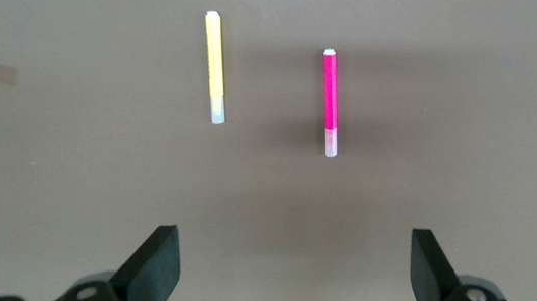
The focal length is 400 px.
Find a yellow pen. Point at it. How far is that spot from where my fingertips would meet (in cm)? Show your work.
Where the fingertips would meet: pixel (298, 236), depth ≈ 16.4 cm
Yellow pen: pixel (214, 36), depth ≈ 45.9 cm
Ahead = object depth − fingertip depth = 45.9 − 16.4 = 29.5 cm
Right of the fingertips ≈ -11.7 cm
Down from the fingertips ≈ -12.6 cm
Total distance = √(ahead² + right² + down²) = √(29.5² + (-11.7)² + (-12.6)²) = 34.1 cm
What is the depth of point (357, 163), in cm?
50.3
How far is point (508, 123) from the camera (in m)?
0.491
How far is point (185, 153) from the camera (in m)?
0.497
